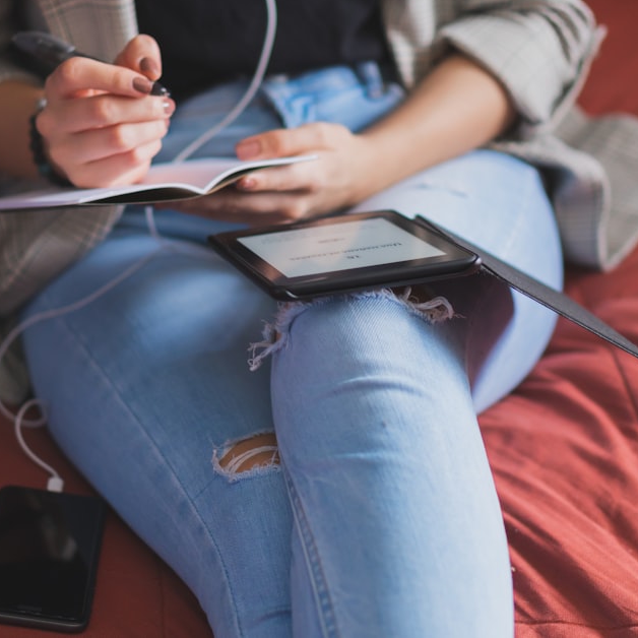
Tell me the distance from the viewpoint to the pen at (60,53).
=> 0.960 meters
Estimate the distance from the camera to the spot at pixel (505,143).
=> 1.194 meters
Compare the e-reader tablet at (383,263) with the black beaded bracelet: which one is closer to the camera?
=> The e-reader tablet
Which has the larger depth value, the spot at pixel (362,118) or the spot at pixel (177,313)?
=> The spot at pixel (362,118)
